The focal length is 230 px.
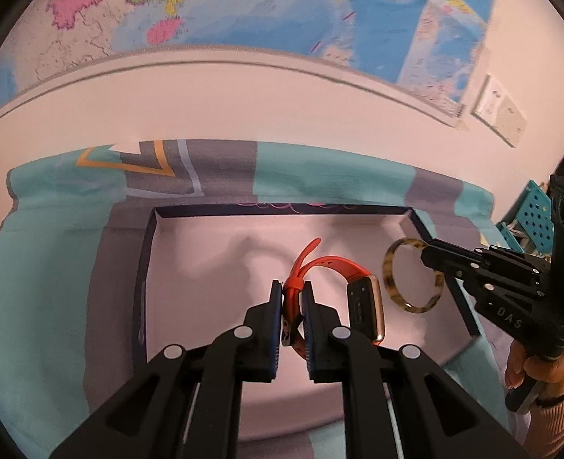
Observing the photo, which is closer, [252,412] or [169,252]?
[252,412]

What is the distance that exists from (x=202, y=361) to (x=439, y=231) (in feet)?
1.15

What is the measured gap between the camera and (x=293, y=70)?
0.670ft

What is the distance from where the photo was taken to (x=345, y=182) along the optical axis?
30.4 cm

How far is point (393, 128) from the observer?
0.903ft

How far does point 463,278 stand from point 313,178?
0.708 ft

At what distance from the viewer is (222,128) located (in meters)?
0.24

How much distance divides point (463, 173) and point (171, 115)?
531mm

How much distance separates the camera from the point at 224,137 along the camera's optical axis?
25.1cm

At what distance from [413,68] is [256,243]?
0.29 m

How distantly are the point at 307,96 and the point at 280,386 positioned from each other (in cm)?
28.4

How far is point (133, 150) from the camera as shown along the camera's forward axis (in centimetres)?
21.7

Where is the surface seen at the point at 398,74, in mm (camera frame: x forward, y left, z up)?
(211, -145, 197)

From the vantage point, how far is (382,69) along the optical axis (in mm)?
207

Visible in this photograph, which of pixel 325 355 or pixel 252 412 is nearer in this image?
pixel 325 355

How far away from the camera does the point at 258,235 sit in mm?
219

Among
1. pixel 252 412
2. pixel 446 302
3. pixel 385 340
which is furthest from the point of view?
pixel 446 302

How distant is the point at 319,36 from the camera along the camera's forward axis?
0.17 m

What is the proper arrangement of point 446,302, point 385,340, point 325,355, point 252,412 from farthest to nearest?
point 446,302 → point 385,340 → point 252,412 → point 325,355

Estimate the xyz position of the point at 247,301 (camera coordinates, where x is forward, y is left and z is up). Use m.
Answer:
(0.175, 0.028, -0.058)

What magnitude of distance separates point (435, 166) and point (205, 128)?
38.1 cm

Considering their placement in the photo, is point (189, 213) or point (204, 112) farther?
point (204, 112)

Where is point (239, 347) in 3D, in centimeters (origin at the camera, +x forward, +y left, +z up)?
(6.7, 1.4, -3.9)
